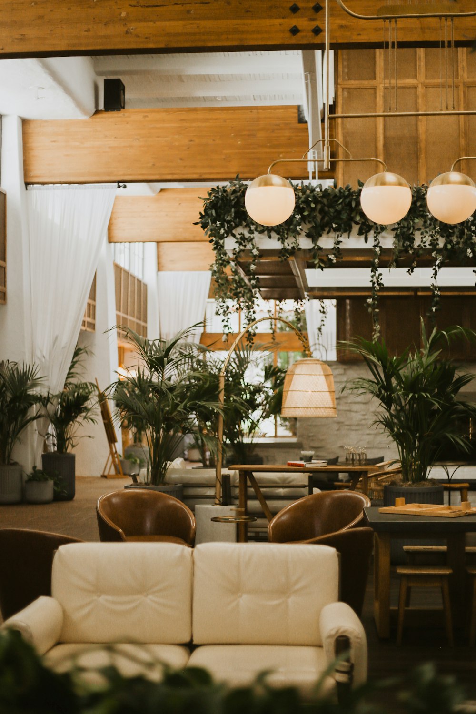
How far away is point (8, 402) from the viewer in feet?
31.5

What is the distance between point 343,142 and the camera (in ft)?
23.4

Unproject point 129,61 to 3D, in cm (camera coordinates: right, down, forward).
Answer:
(-127, -346, 887)

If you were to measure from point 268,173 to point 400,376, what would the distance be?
77.7 inches

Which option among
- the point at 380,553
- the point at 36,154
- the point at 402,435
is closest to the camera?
the point at 380,553

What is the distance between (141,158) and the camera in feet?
29.4

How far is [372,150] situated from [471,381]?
5.00m

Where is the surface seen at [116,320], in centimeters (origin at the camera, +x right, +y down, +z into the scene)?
(-244, -74, 1526)

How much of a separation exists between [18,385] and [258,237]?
4.39 m

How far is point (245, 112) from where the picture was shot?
8.95 meters

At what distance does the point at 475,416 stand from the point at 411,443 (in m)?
0.49

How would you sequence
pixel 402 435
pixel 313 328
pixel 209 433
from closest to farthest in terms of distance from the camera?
1. pixel 402 435
2. pixel 209 433
3. pixel 313 328

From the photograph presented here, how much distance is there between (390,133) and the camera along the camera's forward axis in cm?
711

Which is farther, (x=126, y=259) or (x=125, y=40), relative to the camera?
(x=126, y=259)

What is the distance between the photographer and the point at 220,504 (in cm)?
612

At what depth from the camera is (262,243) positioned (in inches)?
264

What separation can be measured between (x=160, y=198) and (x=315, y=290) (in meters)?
5.87

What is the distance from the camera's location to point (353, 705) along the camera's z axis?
0.83 metres

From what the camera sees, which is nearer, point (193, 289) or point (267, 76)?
point (267, 76)

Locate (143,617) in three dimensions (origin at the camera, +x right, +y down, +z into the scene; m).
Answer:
(-0.38, 1.04, 3.03)

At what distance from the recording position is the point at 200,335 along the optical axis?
66.4 ft

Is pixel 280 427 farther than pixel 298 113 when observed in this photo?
Yes

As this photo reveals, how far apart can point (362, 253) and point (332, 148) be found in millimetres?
1280
